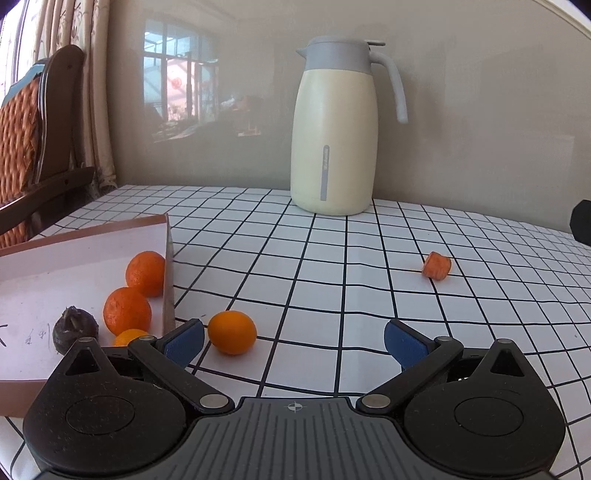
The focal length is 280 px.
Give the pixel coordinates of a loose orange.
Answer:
[232, 332]

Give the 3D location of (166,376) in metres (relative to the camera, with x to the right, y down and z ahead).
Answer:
(-0.037, 0.035, 0.068)

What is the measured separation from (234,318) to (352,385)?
0.292 ft

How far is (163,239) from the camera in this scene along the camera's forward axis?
283mm

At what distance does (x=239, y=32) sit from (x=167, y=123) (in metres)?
0.251

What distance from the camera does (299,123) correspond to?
361 mm

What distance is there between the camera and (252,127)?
0.491 m

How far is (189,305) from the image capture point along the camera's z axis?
8.81 inches

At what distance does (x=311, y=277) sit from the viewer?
0.268m

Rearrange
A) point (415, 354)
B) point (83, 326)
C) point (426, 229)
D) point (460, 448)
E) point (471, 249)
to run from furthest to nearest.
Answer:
point (426, 229)
point (471, 249)
point (83, 326)
point (415, 354)
point (460, 448)

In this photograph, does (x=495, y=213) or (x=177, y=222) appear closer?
(x=177, y=222)

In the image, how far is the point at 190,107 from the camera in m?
0.487

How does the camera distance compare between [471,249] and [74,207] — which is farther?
[74,207]

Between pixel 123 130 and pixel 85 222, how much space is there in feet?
0.970

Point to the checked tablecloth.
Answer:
(369, 295)

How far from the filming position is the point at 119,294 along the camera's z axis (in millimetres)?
171

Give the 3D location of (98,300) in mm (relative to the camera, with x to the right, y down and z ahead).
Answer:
(-187, 43, 211)

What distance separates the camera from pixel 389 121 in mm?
437

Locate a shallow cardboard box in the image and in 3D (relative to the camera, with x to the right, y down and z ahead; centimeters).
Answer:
(73, 259), at (-26.3, 0.4, 25.0)

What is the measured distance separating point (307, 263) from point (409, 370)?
8.71 inches
